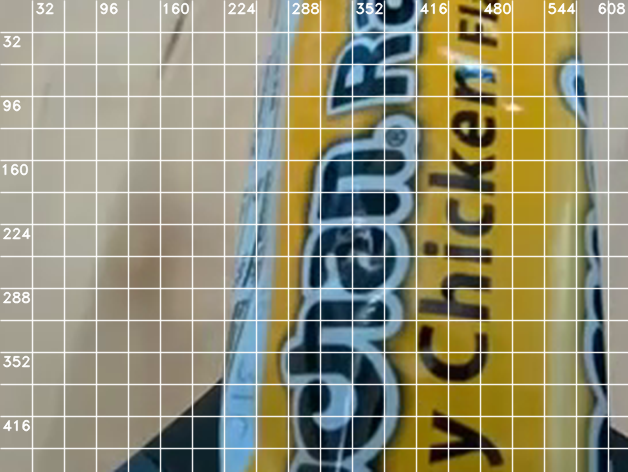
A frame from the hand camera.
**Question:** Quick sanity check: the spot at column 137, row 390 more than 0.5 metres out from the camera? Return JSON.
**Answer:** {"result": false}

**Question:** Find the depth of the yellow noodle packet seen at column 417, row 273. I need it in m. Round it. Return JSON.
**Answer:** {"result_m": 0.06}

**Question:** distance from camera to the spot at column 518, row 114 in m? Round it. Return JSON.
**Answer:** {"result_m": 0.07}

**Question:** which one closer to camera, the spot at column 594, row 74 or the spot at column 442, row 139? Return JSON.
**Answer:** {"result": "spot at column 442, row 139"}

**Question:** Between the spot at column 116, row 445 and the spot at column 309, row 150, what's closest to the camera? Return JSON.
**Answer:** {"result": "spot at column 309, row 150"}

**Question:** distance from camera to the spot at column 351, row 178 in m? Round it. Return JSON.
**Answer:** {"result_m": 0.07}

